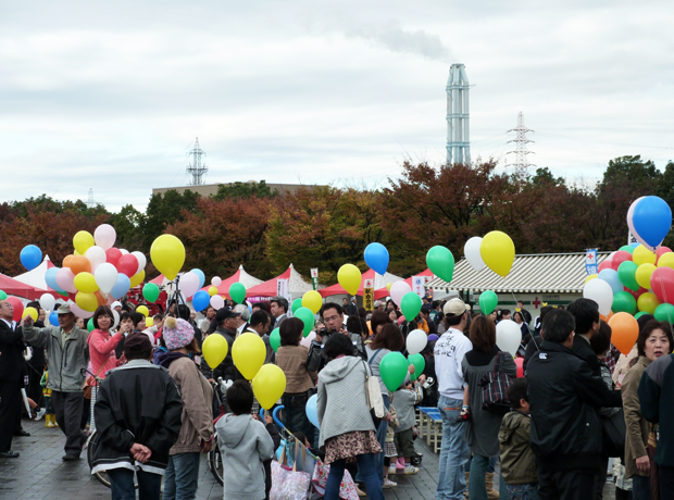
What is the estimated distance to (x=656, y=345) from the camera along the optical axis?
14.7 ft

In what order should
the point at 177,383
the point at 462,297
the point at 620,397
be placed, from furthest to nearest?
the point at 462,297 > the point at 177,383 > the point at 620,397

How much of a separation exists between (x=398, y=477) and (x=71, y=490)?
3476 mm

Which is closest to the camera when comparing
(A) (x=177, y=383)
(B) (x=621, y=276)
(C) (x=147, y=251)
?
(A) (x=177, y=383)

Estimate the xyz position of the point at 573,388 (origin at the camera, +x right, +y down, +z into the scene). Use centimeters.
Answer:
(148, 87, 411)

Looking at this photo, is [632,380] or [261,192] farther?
[261,192]

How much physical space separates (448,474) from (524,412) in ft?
4.49

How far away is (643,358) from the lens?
14.9 ft

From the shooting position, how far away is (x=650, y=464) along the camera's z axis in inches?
170

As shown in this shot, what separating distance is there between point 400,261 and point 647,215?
28.3 m

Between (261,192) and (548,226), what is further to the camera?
(261,192)

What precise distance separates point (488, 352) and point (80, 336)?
5137mm

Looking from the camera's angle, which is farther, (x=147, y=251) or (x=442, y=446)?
(x=147, y=251)

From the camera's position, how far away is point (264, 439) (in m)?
4.86

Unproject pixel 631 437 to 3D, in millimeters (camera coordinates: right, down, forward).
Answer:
(1970, 1256, 4383)

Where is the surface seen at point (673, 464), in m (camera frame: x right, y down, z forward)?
(1.90, 1.21, 3.69)

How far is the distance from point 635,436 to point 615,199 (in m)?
30.5

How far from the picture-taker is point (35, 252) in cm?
1409

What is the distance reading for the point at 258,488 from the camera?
4891 mm

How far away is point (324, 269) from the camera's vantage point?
36.6 m

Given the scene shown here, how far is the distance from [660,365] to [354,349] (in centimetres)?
269

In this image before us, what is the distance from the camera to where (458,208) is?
1268 inches

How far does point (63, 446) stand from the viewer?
8.91m
